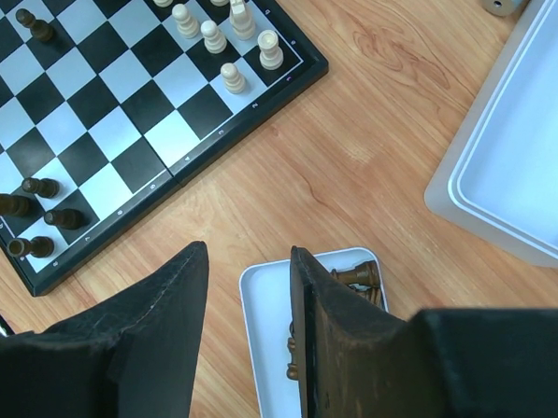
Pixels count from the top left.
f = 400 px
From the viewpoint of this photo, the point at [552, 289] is 28.6 centimeters away.
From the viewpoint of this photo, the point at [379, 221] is 29.8 centimeters away.
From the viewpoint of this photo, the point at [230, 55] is 29.9 centimeters away.
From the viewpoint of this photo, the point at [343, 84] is 30.8 centimeters away.
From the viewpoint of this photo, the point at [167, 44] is 30.3 centimeters away.
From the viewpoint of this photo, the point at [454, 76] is 30.3 centimeters away.
